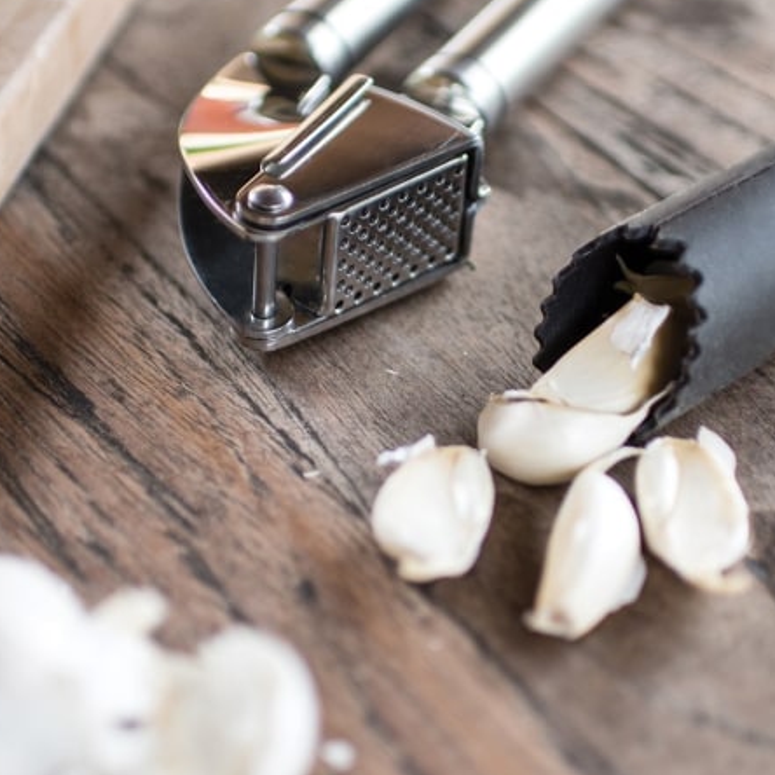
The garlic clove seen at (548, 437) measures 0.015 meters across.
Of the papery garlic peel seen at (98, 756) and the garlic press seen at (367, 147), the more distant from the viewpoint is the garlic press.
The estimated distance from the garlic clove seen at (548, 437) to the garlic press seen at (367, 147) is 0.071 meters.
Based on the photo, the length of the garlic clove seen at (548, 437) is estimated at 0.029 meters.
